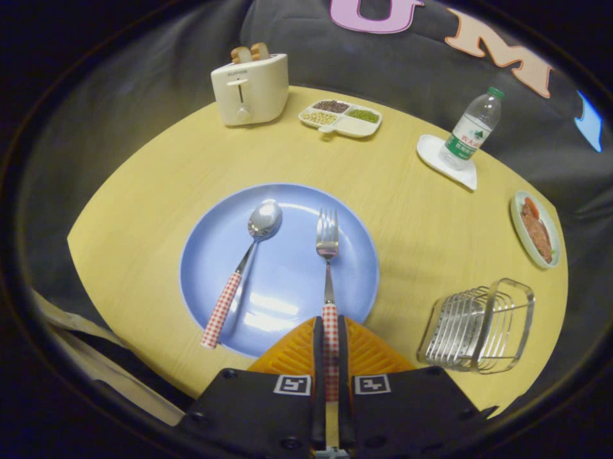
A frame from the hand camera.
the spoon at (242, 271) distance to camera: 21.2 centimeters
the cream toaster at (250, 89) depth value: 29.1 centimeters
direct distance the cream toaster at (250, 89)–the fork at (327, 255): 36.2 centimeters
